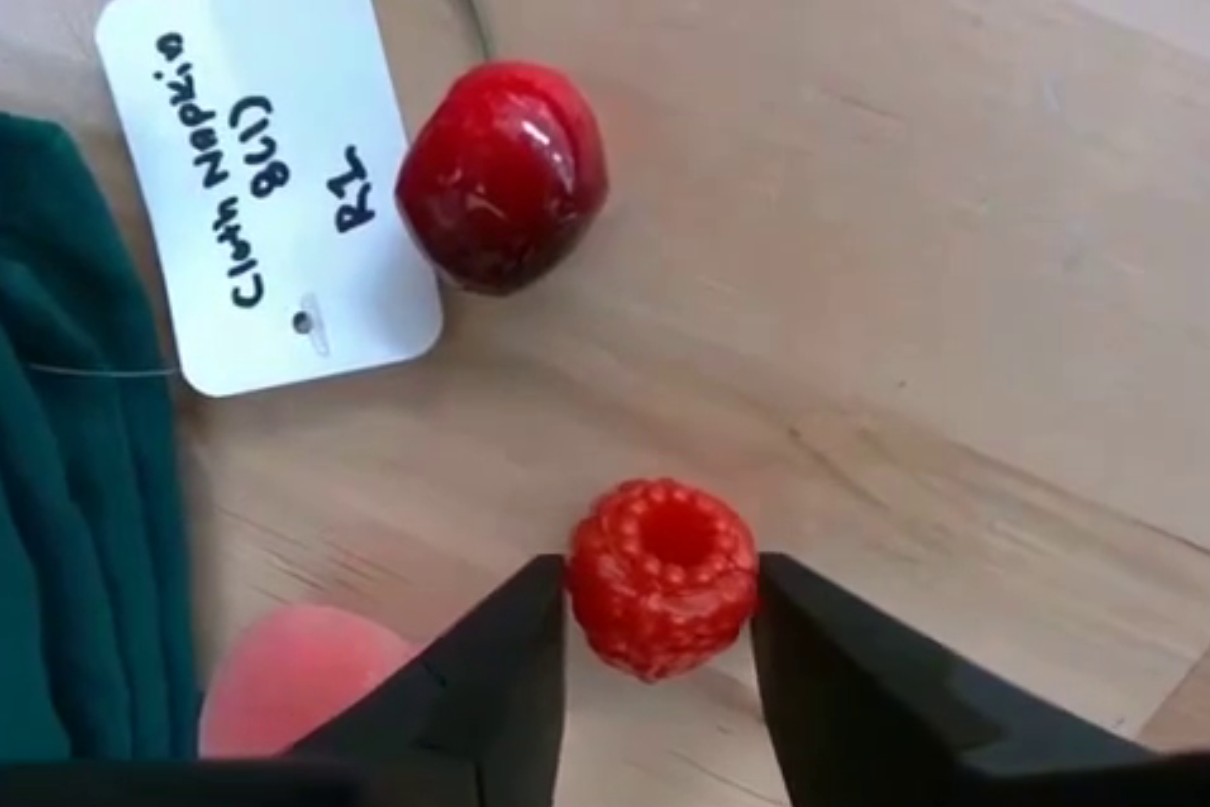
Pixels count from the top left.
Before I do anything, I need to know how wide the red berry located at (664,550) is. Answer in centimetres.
Best guess: 2 centimetres.
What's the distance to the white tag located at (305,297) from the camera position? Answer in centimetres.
It's 11 centimetres away.
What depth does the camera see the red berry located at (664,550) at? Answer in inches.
Roughly 4 inches.
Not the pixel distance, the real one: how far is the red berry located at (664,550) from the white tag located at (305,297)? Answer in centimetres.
They're about 6 centimetres apart.
